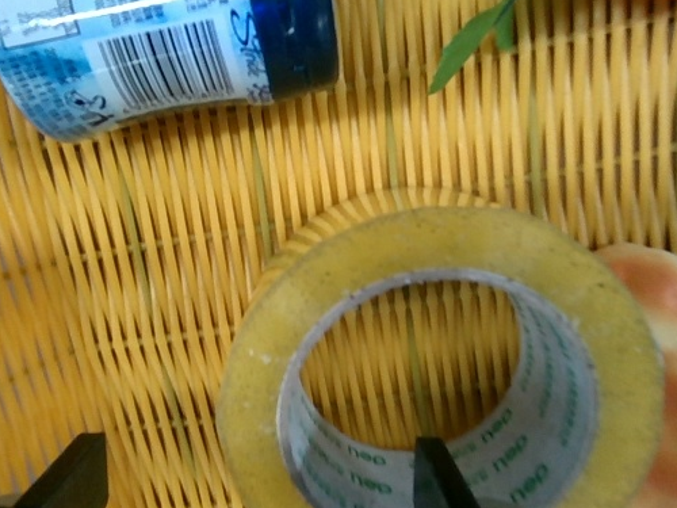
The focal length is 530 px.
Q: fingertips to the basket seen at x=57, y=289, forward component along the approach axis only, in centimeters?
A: 2.2 centimetres
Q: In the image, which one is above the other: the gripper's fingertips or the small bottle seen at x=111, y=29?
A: the small bottle seen at x=111, y=29
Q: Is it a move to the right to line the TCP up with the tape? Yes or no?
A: yes
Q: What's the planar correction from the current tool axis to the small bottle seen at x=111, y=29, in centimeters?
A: left: 3.1 centimetres, up: 11.5 centimetres
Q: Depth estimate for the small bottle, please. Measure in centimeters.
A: 11.6 centimetres
